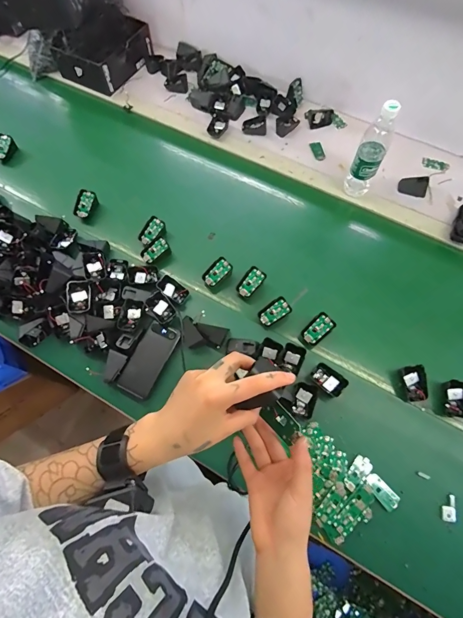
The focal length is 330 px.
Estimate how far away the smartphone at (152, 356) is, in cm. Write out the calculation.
Edge pixels: (169, 327), (131, 394)
True size across the line of sight ≈ 15.8 cm
Apparent size = √((169 - 131)² + (394 - 327)²) = 77 px
Depth = focal length × true size / apparent size = 330 × 15.8 / 77 = 67.7 cm
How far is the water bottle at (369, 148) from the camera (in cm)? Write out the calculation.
Edge pixels: (397, 100), (349, 195)
True size across the line of sight ≈ 24.3 cm
Apparent size = √((397 - 349)² + (195 - 100)²) = 106 px
Depth = focal length × true size / apparent size = 330 × 24.3 / 106 = 75.7 cm
